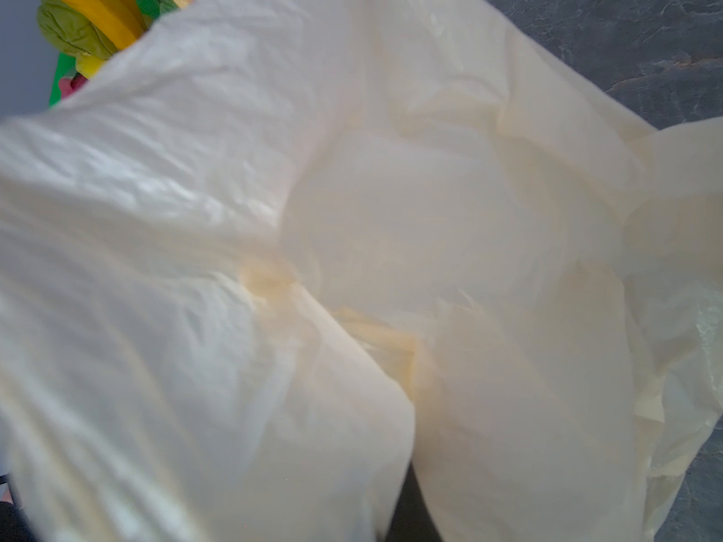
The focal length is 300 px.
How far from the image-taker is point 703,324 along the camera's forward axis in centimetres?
17.3

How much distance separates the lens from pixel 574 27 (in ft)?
0.733

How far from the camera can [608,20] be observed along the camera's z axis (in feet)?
0.699

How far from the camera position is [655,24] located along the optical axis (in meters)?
0.200

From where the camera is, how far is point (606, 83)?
0.211 metres

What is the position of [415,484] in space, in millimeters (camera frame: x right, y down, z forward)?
(12, 43, 66)

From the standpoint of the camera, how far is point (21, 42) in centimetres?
51.0

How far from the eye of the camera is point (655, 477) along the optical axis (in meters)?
0.179

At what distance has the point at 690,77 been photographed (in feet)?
0.619

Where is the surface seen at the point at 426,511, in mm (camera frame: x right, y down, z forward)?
(13, 45, 62)

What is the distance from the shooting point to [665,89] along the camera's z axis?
0.638 feet
